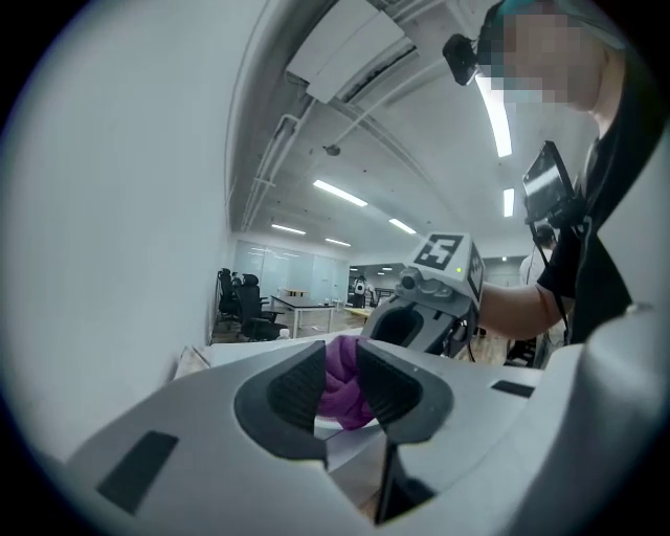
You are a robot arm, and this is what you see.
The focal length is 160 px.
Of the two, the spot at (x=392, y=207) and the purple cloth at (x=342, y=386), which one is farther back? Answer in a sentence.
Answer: The spot at (x=392, y=207) is the more distant one.
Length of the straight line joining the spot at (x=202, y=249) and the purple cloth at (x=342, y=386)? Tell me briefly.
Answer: Just about 5.6 ft.
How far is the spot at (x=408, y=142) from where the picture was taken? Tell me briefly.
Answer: Around 6.9 ft.
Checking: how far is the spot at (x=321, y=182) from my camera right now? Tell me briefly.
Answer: 8.4 ft.
